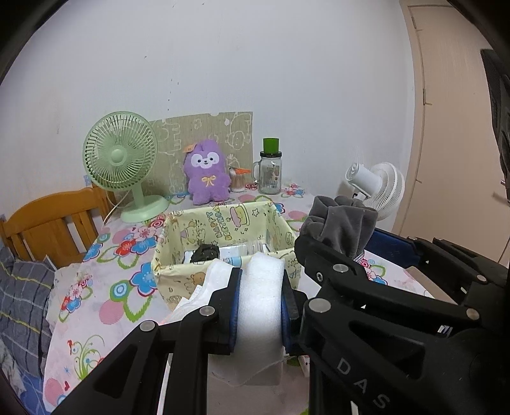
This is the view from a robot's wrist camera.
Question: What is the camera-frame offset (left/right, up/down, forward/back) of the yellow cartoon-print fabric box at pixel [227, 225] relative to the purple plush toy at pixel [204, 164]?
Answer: Right by 10.9 cm, down by 18.6 cm, back by 21.6 cm

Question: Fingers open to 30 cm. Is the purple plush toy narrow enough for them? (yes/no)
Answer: Yes

